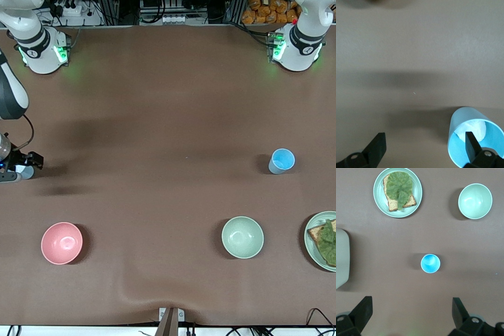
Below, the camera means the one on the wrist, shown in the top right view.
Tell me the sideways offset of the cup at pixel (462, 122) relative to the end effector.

4.6 cm right

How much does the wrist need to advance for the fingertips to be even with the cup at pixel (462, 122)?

Approx. 1.1 cm

